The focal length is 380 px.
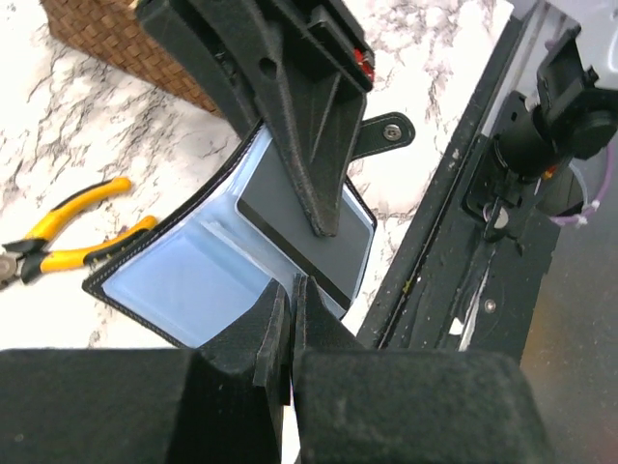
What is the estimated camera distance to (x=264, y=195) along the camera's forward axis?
162mm

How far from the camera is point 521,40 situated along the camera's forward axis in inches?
20.67

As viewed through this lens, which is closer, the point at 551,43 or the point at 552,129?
the point at 552,129

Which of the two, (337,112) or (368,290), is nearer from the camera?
(337,112)

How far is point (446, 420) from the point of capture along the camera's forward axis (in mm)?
30

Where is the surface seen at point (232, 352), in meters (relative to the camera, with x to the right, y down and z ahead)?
(-0.016, 0.023, 0.076)

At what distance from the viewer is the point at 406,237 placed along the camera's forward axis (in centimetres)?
36.9

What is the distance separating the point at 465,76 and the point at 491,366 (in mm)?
514

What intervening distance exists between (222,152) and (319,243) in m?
0.196

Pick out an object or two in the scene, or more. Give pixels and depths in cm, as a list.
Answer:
- dark grey credit card (343, 261): 20.2 cm

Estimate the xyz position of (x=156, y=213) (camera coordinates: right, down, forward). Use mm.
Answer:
(-128, -19, 311)

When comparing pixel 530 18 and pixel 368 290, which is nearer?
pixel 368 290

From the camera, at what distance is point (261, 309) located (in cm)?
10.4

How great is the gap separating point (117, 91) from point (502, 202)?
15.55 inches

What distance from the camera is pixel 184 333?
17.6 centimetres

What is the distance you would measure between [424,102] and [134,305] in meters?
0.386

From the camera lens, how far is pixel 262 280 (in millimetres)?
168

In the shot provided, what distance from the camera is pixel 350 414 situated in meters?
0.030
